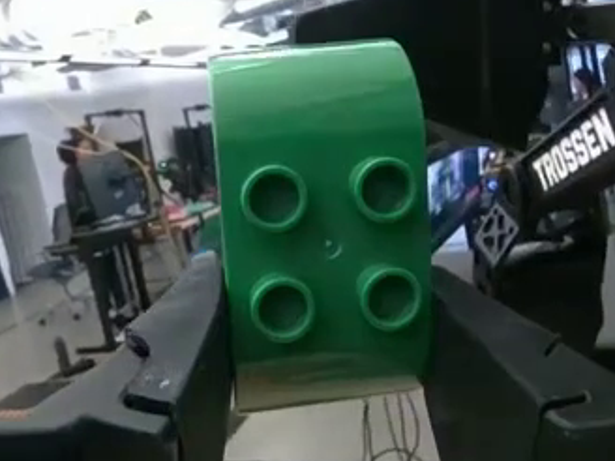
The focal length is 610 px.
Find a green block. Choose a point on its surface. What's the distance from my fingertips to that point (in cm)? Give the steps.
Where the fingertips would meet: at (327, 297), depth ≈ 11.0 cm
Green block: at (317, 120), depth ≈ 9.0 cm
Forward = object depth − fingertip depth = 9.0 − 11.0 = -2.0 cm
Right of the fingertips ≈ -0.3 cm
Down from the fingertips ≈ -3.0 cm
Total distance = √(forward² + right² + down²) = √((-2.0)² + (-0.3)² + (-3.0)²) = 3.6 cm
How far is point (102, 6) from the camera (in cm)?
505.5
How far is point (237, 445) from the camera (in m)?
2.85
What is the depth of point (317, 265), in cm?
8.9
